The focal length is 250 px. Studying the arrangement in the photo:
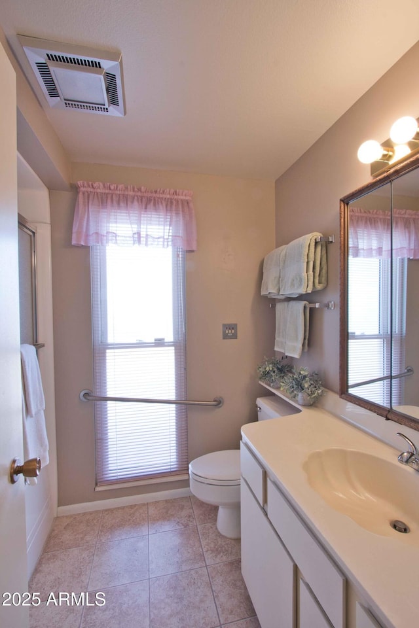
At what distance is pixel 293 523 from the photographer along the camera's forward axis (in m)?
0.78

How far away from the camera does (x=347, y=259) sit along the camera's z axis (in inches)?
50.1

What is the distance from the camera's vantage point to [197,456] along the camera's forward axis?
1.91 meters

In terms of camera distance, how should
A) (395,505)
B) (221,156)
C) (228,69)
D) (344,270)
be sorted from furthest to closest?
(221,156) → (344,270) → (228,69) → (395,505)

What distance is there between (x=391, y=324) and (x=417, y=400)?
30 centimetres

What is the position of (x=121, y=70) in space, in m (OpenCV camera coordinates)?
(-0.36, -1.00, 1.03)

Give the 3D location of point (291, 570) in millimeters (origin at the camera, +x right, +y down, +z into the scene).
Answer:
(256, 808, 792)

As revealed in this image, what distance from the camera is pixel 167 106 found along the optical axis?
1.24 meters

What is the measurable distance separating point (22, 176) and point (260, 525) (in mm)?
2114

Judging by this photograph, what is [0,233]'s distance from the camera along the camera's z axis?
2.01 feet

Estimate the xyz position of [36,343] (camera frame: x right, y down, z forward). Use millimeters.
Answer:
(-1090, 183, 1585)

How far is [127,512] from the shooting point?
1.76 metres

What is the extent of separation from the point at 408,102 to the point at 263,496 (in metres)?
1.64

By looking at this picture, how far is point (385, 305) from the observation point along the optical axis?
1.08 metres

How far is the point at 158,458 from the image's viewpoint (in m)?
1.86

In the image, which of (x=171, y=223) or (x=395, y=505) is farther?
(x=171, y=223)

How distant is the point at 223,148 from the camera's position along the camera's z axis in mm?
1571

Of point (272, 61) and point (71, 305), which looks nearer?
point (272, 61)

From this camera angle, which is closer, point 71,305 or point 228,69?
point 228,69

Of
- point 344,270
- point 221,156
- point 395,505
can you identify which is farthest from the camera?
point 221,156

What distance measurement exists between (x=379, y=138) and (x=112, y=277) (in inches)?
64.8

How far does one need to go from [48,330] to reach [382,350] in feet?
6.26

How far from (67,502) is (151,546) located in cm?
69
